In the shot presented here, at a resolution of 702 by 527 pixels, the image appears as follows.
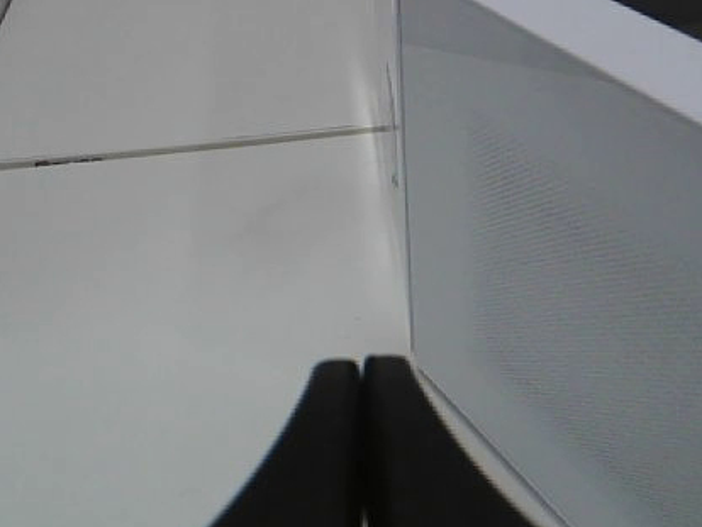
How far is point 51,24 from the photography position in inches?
32.20

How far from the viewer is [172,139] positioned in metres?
0.667

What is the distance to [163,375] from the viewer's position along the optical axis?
50.3cm

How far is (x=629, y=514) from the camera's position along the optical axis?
0.357 meters

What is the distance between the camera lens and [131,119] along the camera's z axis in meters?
0.694

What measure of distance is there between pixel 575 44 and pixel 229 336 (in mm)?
319

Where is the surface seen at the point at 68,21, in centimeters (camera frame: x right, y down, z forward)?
(-27.5, -23.7, 81.7)

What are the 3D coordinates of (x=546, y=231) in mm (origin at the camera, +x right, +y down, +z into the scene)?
(75, -12, 318)

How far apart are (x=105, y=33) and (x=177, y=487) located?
50.3 cm

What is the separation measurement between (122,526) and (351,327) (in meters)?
0.169

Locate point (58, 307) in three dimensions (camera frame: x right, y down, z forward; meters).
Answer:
(-0.191, 0.029, 0.553)

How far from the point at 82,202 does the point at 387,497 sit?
583mm

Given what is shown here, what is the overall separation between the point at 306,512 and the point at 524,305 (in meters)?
0.286

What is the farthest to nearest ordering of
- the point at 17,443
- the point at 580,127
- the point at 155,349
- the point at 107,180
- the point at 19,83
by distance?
1. the point at 19,83
2. the point at 107,180
3. the point at 155,349
4. the point at 17,443
5. the point at 580,127

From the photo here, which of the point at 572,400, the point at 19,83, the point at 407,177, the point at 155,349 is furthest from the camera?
the point at 19,83

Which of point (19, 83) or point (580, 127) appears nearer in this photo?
point (580, 127)

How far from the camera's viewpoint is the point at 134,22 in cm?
80.6

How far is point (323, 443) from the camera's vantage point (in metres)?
0.094

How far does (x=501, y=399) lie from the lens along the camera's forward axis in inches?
16.24

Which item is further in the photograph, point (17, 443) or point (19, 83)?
point (19, 83)

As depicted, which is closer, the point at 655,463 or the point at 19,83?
the point at 655,463

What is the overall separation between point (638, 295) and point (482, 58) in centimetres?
10.0

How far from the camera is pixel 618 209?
277 millimetres
